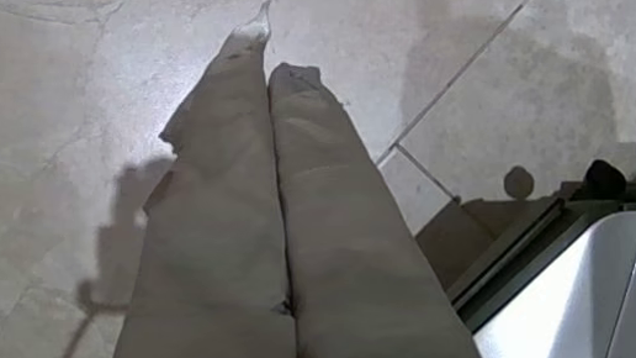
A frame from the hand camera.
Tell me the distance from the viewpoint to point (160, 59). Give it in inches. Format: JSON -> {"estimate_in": 27.1}
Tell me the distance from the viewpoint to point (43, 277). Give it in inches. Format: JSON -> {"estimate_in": 26.8}
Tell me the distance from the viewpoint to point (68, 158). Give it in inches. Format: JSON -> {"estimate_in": 26.8}
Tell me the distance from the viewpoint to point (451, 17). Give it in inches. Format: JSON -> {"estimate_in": 28.7}
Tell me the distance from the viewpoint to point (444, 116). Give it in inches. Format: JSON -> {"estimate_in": 28.8}
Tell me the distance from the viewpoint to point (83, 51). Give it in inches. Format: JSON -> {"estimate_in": 26.7}
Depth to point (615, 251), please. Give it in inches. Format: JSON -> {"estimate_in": 19.0}
